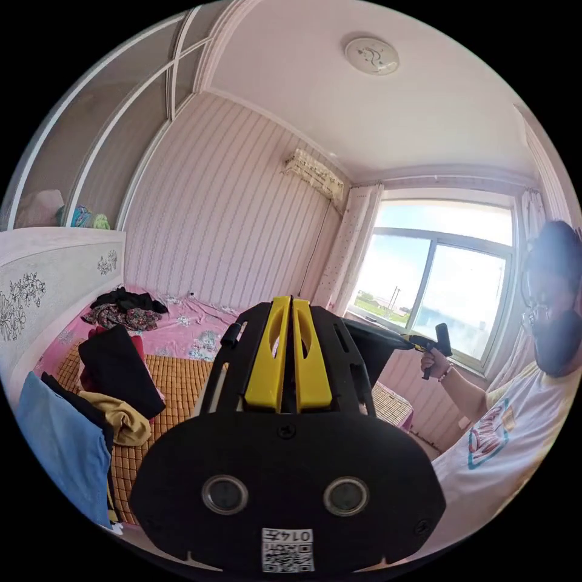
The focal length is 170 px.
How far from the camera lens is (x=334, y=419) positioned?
4.9 cm
